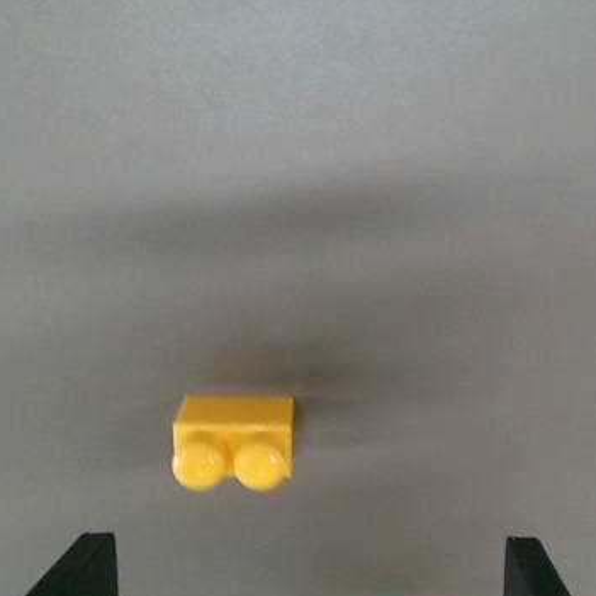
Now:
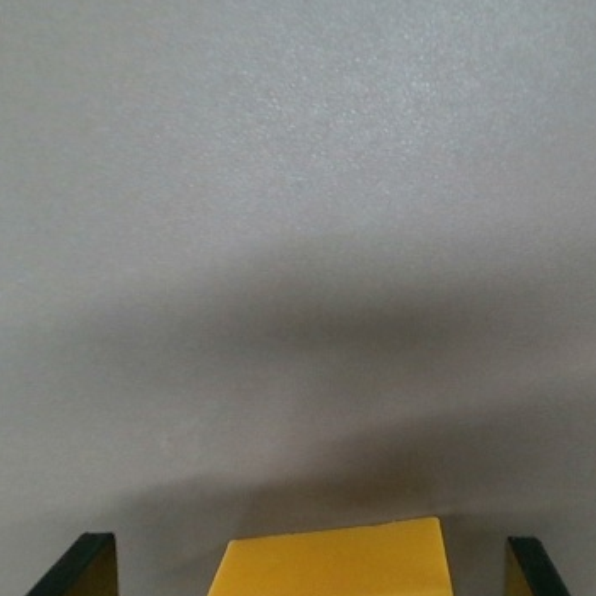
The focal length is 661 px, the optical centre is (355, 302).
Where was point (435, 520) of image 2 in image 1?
[290, 397]
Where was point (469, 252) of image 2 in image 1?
[323, 271]
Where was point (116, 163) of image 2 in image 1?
[153, 203]
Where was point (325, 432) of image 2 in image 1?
[241, 348]
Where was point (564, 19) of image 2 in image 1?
[384, 169]
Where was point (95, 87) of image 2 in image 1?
[147, 164]
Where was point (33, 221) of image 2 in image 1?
[105, 224]
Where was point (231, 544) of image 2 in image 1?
[186, 397]
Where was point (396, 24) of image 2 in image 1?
[303, 158]
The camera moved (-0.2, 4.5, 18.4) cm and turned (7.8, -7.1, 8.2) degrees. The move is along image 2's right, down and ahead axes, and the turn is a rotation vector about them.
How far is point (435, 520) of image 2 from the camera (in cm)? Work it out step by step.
Match in image 1: (290, 397)
Lens distortion: small
Corrected for the turn = (290, 397) rotated by (-7.8, 7.1, -8.2) degrees = (392, 493)
Parallax in x = 392 - 435 = -43 px
Pixels from centre = 392 - 355 = 37 px
Depth = (focal length * move right - pixels from centre * move ahead) / parallax = (661 * (-0.2) - 37 * 18.4) / (-43) = (-132.2 - 680.8) / (-43) = -813 / (-43) = 18.9 cm
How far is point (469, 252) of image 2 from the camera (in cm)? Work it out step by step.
Match in image 1: (323, 271)
Lens distortion: small
Corrected for the turn = (323, 271) rotated by (-7.8, 7.1, -8.2) degrees = (407, 360)
Parallax in y = 360 - 252 = 108 px
Pixels from centre = 360 - 302 = 58 px
Depth = (focal length * move down - pixels from centre * move ahead) / parallax = (661 * 4.5 - 58 * 18.4) / 108 = (2974.5 - 1067.2) / 108 = 1907.3 / 108 = 17.7 cm
